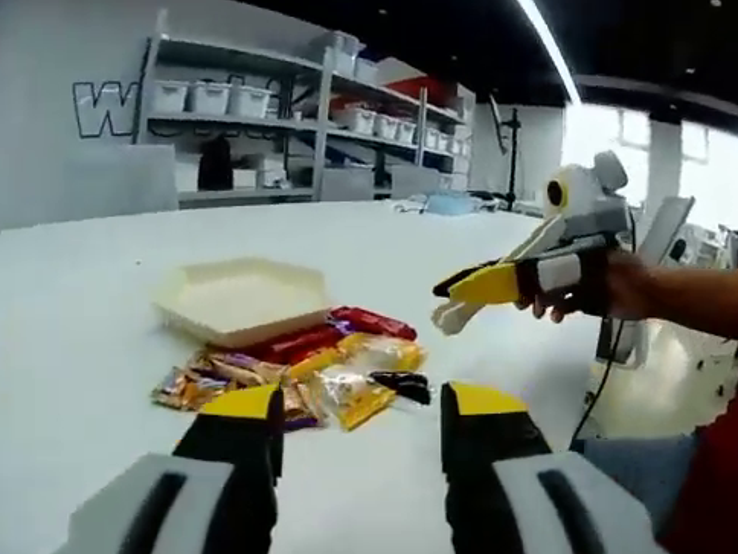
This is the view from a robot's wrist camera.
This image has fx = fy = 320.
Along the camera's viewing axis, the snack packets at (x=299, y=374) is 24.6 cm out.
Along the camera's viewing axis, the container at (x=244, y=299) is 37.7 cm out.
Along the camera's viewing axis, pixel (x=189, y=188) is 210.3 cm out.
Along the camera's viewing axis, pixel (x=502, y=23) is 256.3 cm out.
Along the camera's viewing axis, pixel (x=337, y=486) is 15.9 cm out.
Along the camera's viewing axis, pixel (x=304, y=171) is 299.0 cm out.
